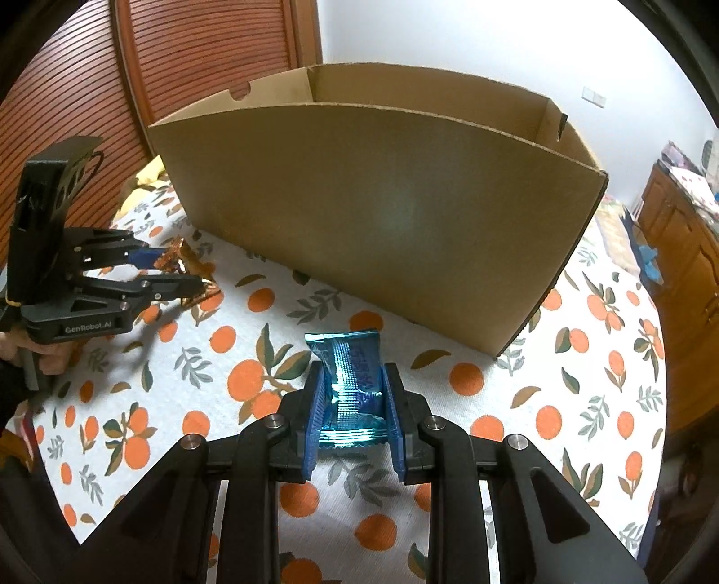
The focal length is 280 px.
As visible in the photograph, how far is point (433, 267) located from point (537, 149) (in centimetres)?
7.3

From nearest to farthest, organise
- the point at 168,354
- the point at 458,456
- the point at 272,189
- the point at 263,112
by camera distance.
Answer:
the point at 458,456
the point at 263,112
the point at 272,189
the point at 168,354

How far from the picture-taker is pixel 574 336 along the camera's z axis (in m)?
0.150

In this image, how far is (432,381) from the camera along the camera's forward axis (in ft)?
0.475

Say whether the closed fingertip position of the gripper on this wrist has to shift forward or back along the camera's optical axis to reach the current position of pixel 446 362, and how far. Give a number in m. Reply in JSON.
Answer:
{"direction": "forward", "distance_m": 0.022}

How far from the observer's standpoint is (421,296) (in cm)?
14.4

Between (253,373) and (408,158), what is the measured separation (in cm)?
13.9

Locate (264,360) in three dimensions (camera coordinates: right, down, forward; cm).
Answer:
(-5.3, 3.8, 15.9)

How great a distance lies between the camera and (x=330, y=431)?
0.101 meters

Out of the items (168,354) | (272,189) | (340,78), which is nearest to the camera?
(272,189)

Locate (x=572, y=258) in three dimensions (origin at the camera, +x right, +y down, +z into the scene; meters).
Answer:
(0.206, -0.036, 0.197)

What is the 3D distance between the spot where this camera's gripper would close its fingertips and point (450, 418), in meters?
0.058

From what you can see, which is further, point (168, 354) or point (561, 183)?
point (168, 354)

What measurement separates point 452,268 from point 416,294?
32 millimetres

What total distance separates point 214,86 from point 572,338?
3.551 ft

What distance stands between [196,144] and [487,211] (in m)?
0.175

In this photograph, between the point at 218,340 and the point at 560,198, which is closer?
the point at 560,198

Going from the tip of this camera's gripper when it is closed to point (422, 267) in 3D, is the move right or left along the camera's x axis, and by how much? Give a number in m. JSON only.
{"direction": "right", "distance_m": 0.032}

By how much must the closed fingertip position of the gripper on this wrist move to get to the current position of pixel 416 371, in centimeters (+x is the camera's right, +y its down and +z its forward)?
(3.5, 0.5, 2.0)

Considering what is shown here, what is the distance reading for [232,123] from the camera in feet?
0.372

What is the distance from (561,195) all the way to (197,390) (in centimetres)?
20.3

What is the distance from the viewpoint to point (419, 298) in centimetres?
14.6

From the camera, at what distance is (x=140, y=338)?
17.0cm

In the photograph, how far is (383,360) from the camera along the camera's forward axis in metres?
0.154

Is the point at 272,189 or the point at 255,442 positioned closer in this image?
the point at 255,442

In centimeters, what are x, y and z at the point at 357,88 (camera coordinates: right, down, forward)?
(0.6, -25.9, 27.2)

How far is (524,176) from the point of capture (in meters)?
0.069
